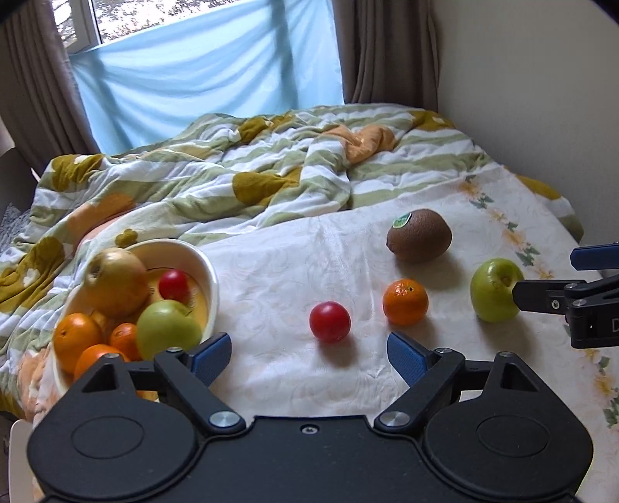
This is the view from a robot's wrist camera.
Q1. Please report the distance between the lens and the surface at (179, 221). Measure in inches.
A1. approx. 25.1in

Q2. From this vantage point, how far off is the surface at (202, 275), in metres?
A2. approx. 0.248m

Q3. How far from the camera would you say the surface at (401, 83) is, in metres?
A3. approx. 1.117m

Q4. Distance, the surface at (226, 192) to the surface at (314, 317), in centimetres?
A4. approx. 52.6cm

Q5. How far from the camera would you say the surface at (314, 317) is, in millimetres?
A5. approx. 214mm

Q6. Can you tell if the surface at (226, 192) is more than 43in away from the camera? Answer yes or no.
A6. no

